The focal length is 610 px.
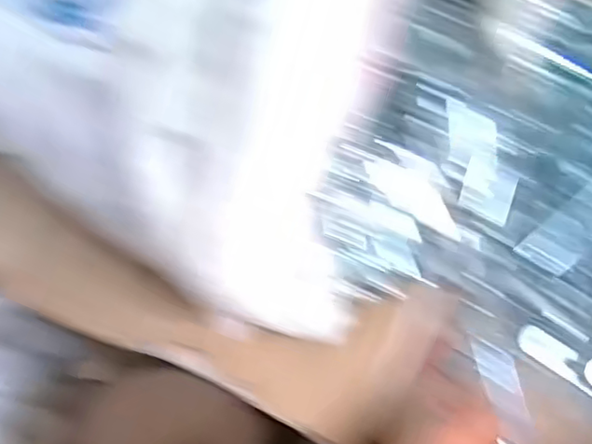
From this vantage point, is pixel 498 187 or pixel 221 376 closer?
pixel 221 376

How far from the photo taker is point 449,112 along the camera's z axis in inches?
17.62

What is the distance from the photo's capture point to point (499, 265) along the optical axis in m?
0.42

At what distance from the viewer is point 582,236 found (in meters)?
0.43

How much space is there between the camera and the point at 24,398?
0.60 meters

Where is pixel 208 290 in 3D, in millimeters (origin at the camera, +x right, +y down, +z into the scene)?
(-52, 41, 356)

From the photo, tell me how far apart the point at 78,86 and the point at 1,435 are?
42.7 centimetres

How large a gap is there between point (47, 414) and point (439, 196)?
0.46m

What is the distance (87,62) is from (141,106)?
3.9 cm

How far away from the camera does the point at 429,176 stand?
434mm

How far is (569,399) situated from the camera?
1.273 feet

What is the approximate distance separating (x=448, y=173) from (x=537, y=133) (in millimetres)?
70

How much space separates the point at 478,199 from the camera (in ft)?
1.43

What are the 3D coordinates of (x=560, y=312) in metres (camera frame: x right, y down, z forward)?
(0.172, 0.061, 0.410)

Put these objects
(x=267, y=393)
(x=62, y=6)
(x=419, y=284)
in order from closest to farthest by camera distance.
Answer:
(x=62, y=6) < (x=267, y=393) < (x=419, y=284)

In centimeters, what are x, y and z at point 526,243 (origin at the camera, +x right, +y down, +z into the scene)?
(15.5, 1.6, 42.8)

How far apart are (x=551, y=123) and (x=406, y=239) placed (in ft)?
0.44

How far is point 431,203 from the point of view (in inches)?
16.98

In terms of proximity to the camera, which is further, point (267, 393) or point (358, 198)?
point (358, 198)

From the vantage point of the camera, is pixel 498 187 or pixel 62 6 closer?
pixel 62 6

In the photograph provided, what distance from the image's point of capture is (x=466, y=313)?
41.2cm

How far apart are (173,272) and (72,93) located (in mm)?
115

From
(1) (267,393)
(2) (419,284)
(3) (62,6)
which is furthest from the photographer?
(2) (419,284)
